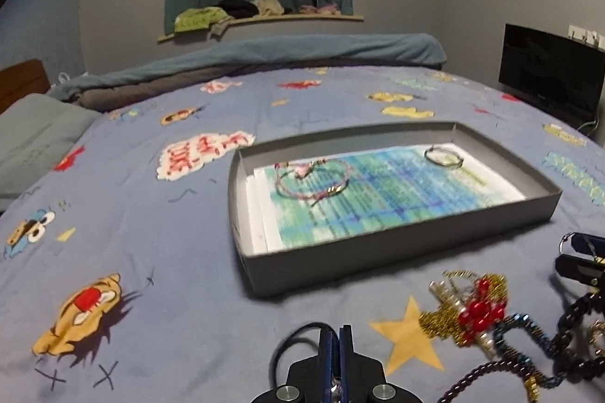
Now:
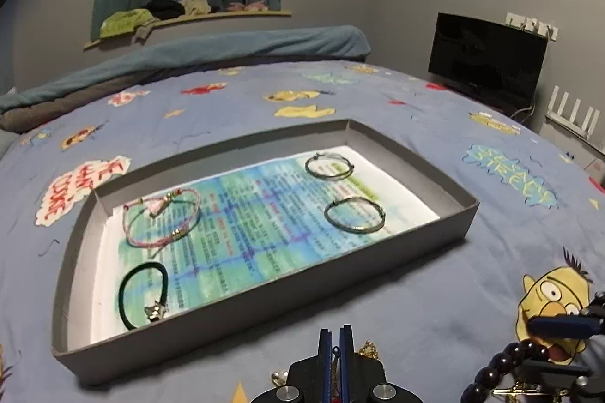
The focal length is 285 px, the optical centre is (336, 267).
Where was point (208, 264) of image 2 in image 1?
[367, 214]
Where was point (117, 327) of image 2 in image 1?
hidden
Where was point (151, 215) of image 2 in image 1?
[297, 177]
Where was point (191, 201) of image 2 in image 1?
[334, 170]
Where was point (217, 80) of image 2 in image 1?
[310, 77]
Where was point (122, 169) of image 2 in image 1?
[247, 141]
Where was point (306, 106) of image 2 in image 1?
[407, 108]
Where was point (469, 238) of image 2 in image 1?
[553, 219]
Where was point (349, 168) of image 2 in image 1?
[460, 160]
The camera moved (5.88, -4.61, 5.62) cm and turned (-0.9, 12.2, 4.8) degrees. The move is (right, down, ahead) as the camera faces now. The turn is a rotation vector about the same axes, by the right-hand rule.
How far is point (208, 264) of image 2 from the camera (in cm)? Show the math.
Match in image 1: (367, 214)
Lens distortion: too large to triangulate
Depth: about 18.1 cm
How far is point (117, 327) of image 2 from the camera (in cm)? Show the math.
Match in image 1: hidden, so can't triangulate
Depth: about 13.6 cm
